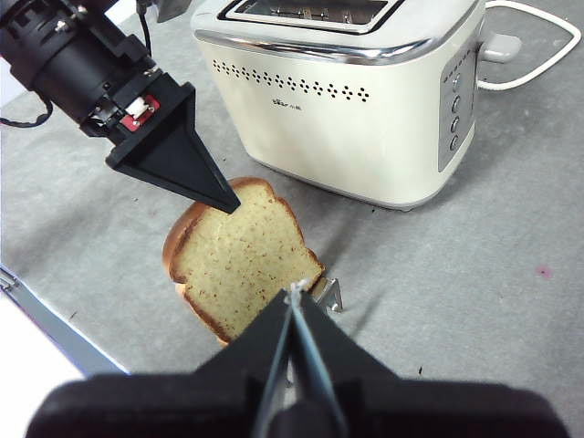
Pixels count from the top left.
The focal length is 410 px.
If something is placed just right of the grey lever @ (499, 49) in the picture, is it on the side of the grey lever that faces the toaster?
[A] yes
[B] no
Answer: B
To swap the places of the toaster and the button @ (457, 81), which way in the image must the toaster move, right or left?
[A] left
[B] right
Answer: B
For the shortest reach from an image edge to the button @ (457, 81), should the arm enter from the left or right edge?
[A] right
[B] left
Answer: A
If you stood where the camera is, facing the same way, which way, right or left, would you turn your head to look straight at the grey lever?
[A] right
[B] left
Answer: A
